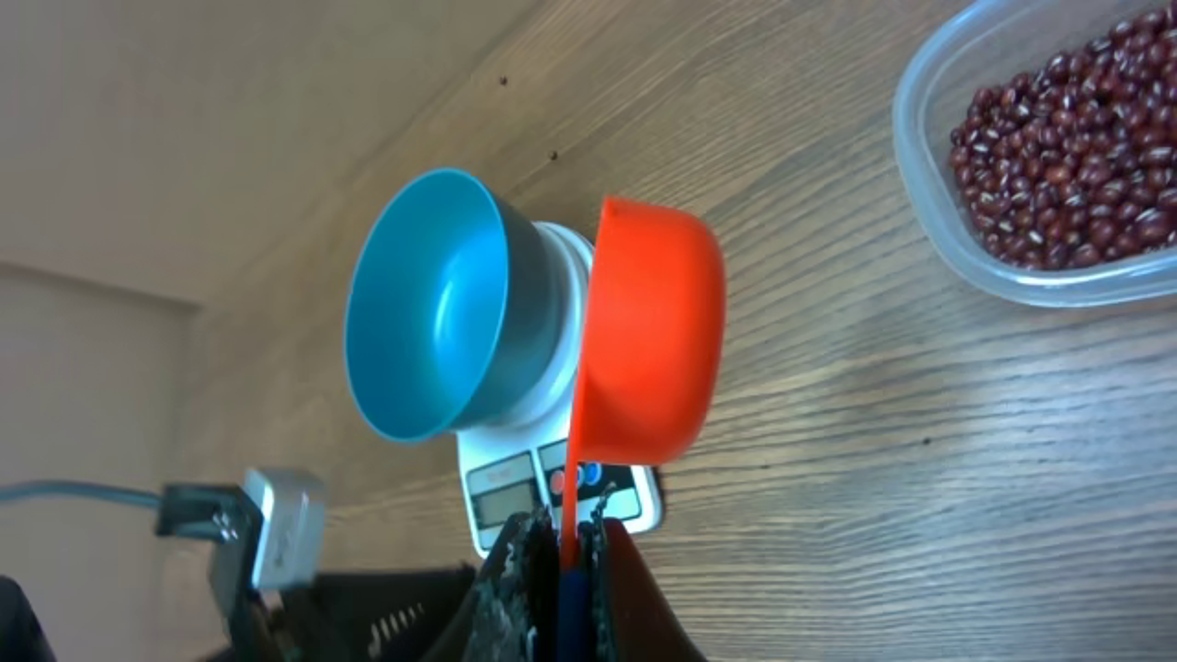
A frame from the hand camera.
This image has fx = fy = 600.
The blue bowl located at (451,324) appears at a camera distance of 43.3 centimeters.
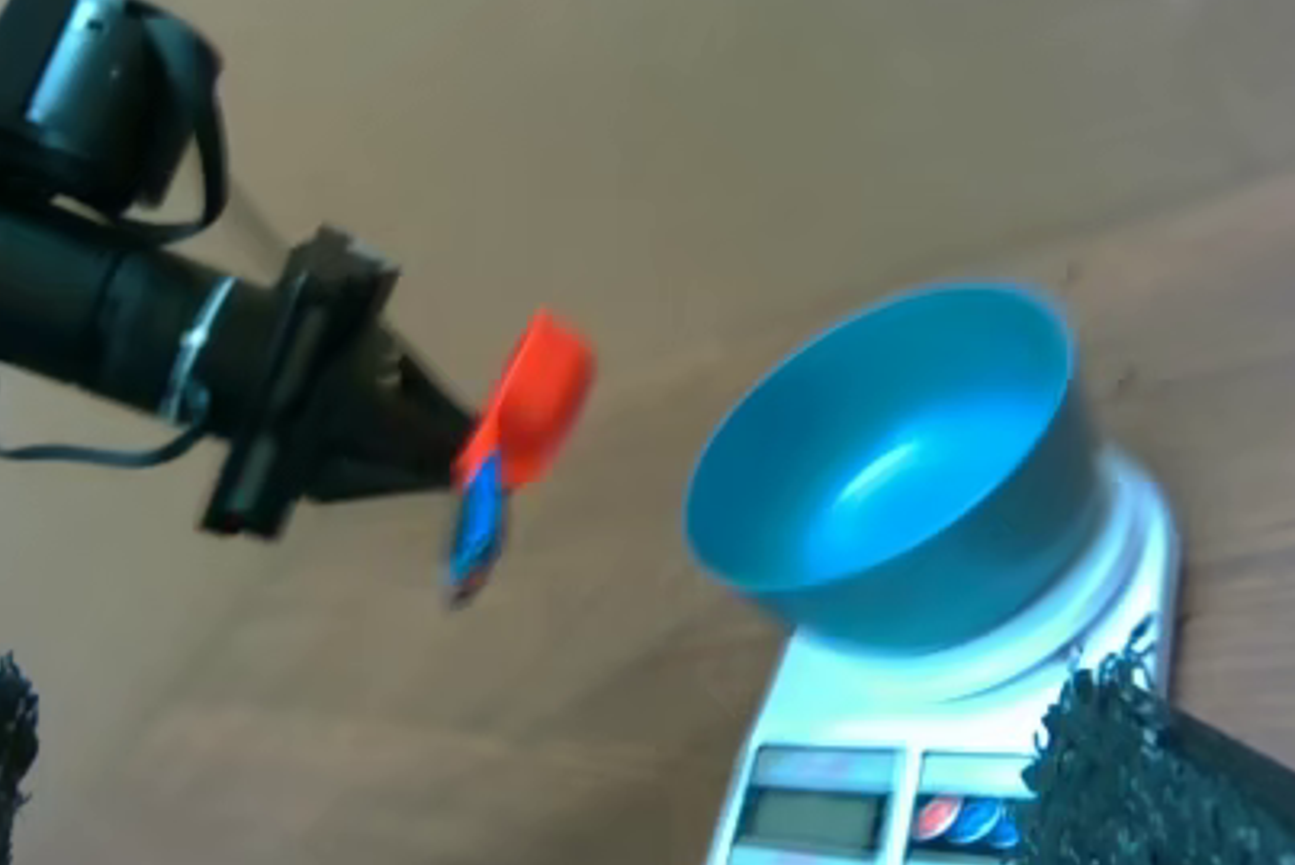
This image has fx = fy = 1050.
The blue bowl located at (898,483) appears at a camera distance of 46.1 centimeters.
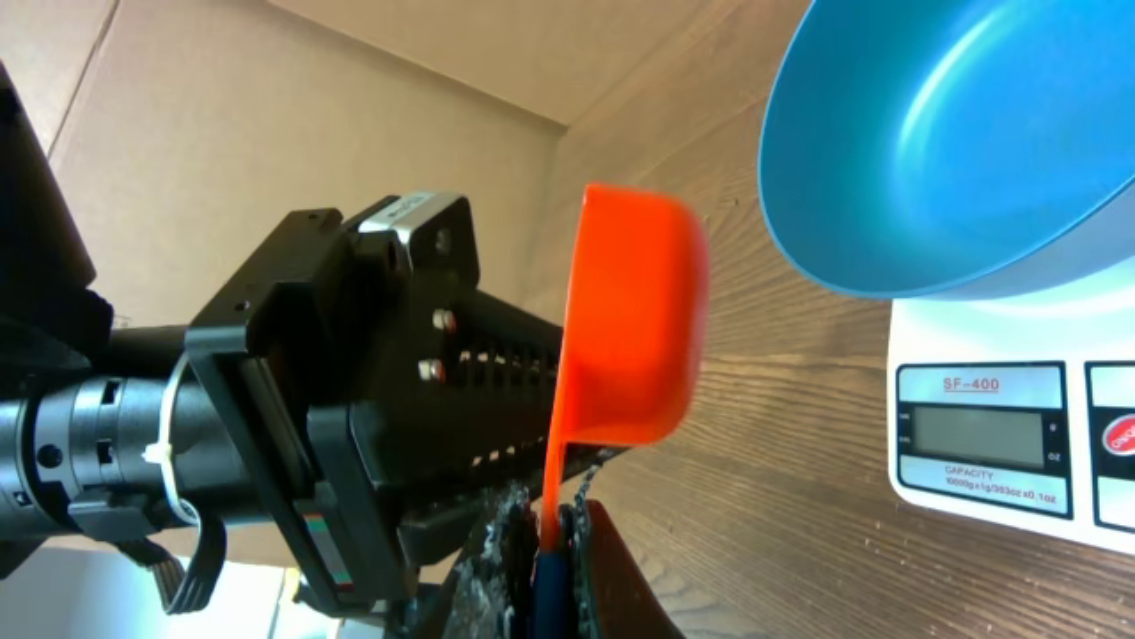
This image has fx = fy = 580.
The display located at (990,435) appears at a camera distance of 22.7 centimeters.
